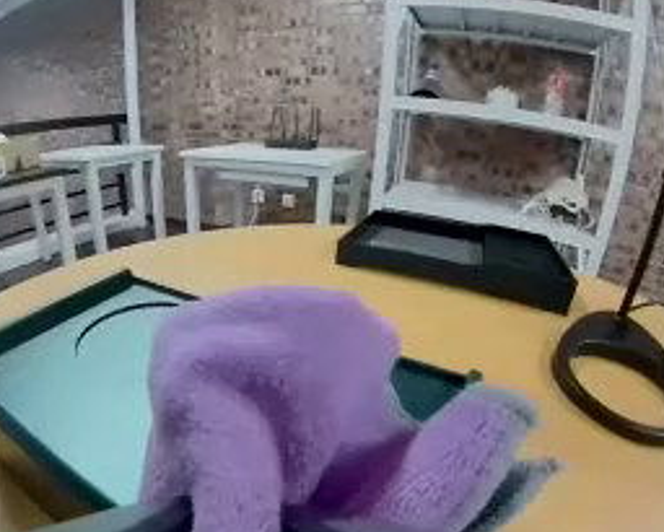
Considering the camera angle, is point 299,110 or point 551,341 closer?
point 551,341

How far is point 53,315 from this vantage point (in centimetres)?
19.3

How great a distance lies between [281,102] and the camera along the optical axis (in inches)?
98.21

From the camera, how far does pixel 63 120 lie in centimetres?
241.4

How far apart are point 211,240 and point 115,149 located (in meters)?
2.061

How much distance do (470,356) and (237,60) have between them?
272.8 cm

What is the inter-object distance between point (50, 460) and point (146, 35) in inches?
136.61

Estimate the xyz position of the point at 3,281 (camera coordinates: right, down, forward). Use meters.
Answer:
(-2.055, 0.056, 1.934)

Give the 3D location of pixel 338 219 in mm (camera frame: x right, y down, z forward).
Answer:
(46, -303, 2574)

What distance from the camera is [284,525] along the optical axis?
81 millimetres

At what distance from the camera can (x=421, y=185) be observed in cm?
216.5

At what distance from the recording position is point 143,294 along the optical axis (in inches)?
9.64

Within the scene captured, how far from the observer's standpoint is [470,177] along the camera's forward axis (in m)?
2.195

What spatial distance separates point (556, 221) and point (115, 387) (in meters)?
1.794

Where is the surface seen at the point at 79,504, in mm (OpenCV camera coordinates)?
(-86, 85, 104)

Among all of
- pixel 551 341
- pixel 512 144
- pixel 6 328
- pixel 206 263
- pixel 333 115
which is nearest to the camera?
pixel 6 328

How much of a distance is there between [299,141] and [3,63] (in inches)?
166.44

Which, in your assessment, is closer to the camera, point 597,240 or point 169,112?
point 597,240

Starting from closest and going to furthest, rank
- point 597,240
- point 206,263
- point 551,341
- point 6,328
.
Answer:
point 6,328 → point 551,341 → point 206,263 → point 597,240

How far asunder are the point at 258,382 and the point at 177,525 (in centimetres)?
4.1

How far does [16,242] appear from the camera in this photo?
2.375 metres

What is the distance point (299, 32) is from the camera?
231.1 cm

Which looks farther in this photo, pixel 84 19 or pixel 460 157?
pixel 84 19
